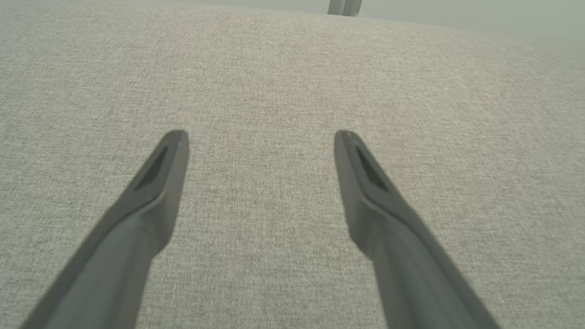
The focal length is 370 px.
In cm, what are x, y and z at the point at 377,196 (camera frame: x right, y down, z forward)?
(1.9, 0.7, 8.4)

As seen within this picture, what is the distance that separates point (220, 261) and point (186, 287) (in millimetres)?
20

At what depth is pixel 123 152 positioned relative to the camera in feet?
0.705

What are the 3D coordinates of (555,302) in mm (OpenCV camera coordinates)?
(129, 67, 198)

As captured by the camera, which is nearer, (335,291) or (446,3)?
(335,291)

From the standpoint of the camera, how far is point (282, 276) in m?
0.183

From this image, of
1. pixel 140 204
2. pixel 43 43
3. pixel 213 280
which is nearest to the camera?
pixel 140 204

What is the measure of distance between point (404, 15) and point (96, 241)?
83.4 centimetres

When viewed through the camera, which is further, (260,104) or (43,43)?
(43,43)

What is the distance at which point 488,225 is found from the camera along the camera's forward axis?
22.2 cm

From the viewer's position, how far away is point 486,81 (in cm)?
33.7

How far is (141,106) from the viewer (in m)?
0.246

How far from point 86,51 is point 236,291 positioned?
241 millimetres

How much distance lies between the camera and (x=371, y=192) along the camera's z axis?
0.086 m

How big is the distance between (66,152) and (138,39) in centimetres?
15.1

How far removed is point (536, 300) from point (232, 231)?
0.501ft

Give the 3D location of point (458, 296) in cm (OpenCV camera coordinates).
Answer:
(2.8, 2.2, 6.7)

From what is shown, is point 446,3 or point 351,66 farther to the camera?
point 446,3

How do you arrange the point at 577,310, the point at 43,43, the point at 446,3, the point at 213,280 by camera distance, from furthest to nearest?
1. the point at 446,3
2. the point at 43,43
3. the point at 577,310
4. the point at 213,280

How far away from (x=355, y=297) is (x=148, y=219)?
0.433ft

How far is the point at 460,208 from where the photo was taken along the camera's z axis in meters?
0.227

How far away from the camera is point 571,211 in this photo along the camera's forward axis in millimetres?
239

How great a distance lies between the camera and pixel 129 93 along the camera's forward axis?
25.4cm
